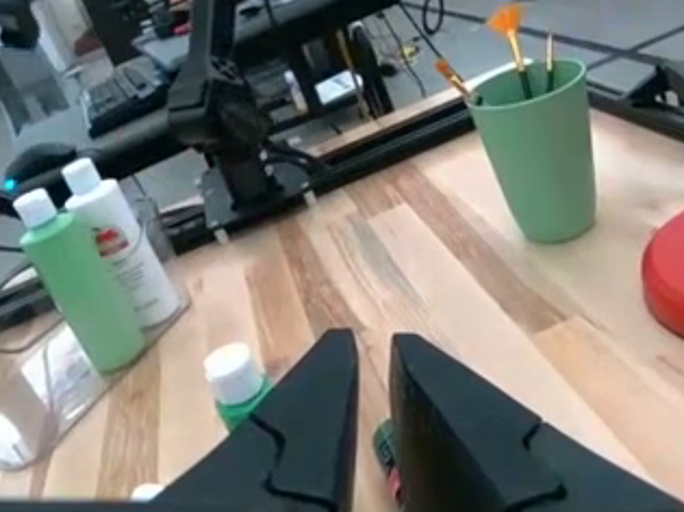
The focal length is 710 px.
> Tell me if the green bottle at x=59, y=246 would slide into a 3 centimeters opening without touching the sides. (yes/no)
no
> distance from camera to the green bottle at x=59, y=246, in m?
Roughly 0.569 meters.
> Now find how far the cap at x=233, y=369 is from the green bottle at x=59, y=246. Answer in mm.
Just about 260 millimeters.
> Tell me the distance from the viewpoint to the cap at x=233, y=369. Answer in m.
0.376 meters or so.
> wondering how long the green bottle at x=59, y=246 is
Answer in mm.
About 167 millimeters.
